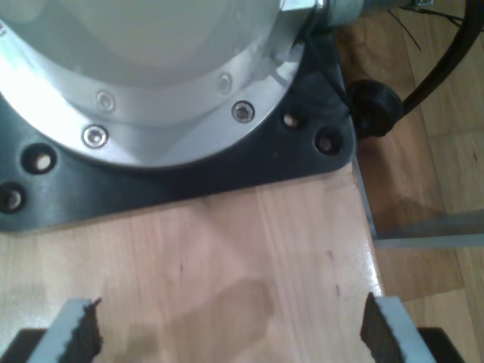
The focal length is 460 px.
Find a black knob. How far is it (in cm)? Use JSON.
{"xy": [374, 106], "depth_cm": 18.9}
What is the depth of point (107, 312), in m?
0.174
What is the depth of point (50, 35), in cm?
8.2
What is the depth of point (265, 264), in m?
0.185
